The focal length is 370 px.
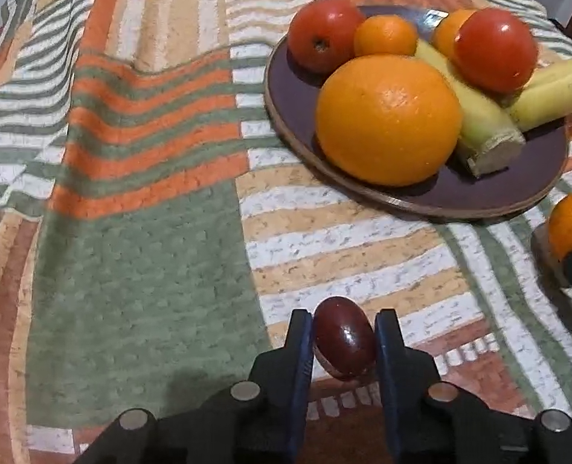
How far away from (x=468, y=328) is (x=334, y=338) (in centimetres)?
5.8

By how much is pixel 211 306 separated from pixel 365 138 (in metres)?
0.091

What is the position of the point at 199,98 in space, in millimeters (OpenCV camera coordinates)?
(-53, -77, 206)

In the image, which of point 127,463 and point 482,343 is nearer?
point 127,463

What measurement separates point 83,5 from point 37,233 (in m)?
0.199

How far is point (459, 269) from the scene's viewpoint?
0.148 metres

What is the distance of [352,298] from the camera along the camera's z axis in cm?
14.6

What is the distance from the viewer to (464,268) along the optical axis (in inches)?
5.86

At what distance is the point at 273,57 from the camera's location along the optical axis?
0.694 ft

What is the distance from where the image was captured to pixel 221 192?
0.568 feet

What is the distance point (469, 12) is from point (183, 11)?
0.731 feet

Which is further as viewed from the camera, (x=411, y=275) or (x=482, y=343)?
(x=411, y=275)

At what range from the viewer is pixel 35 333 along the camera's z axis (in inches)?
5.17

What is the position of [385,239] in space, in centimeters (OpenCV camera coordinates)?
(4.4, 0.3, 15.9)

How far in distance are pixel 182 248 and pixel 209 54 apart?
5.65 inches

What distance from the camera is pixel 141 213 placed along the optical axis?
173mm

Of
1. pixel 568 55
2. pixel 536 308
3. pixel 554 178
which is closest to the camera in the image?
pixel 536 308

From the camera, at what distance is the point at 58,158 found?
17.5 cm

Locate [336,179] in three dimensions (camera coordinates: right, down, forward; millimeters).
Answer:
(23, -24, 169)

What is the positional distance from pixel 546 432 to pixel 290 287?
0.108 meters

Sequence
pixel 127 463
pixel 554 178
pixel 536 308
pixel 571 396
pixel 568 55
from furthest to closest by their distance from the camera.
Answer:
pixel 568 55 → pixel 554 178 → pixel 536 308 → pixel 571 396 → pixel 127 463

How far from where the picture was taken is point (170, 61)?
0.237 m

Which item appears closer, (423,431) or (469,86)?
(423,431)
